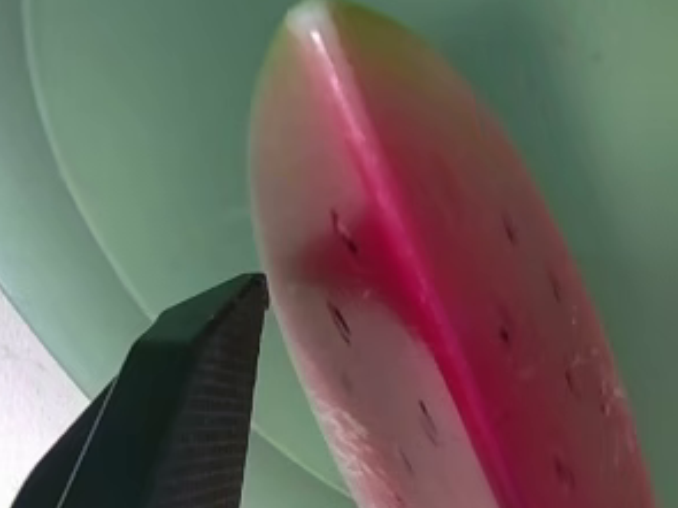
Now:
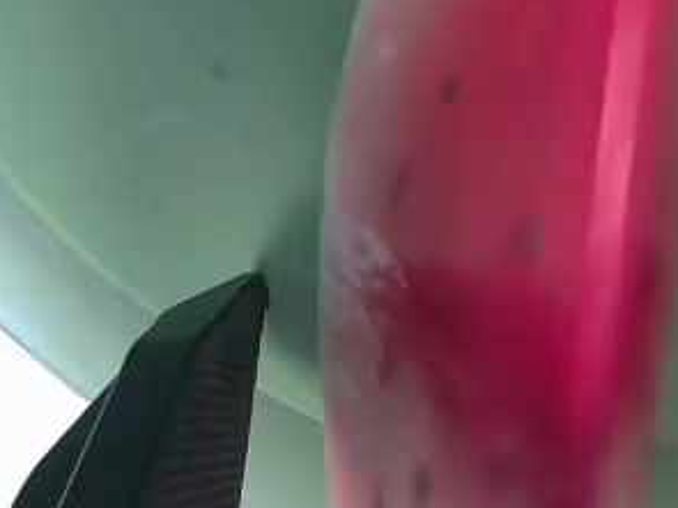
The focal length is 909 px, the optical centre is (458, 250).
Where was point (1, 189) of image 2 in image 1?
[84, 254]
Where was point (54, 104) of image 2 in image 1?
[146, 190]
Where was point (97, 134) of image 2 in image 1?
[178, 219]
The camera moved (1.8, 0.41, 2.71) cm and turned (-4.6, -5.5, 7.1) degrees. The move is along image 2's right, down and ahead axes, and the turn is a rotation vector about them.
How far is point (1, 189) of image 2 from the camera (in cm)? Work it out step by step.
Match in image 1: (84, 254)
Lens distortion: small
Corrected for the turn = (84, 254) rotated by (4.6, 5.5, -7.1) degrees = (181, 222)
Disparity in x = 181 - 1 = 180 px
Pixels from centre = 181 - 458 = -277 px
Depth = (focal length × move right - pixels from centre × move ahead) / disparity = (909 × 1.8 - (-277) × 2.71) / 180 = (1636.2 - (-750.67)) / 180 = 2386.87 / 180 = 13.3 cm
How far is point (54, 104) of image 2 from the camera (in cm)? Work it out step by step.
Match in image 1: (146, 190)
Lens distortion: small
Corrected for the turn = (146, 190) rotated by (4.6, 5.5, -7.1) degrees = (229, 152)
Disparity in x = 229 - 54 = 175 px
Pixels from centre = 229 - 458 = -229 px
Depth = (focal length × move right - pixels from centre × move ahead) / disparity = (909 × 1.8 - (-229) × 2.71) / 175 = (1636.2 - (-620.59)) / 175 = 2256.79 / 175 = 12.9 cm
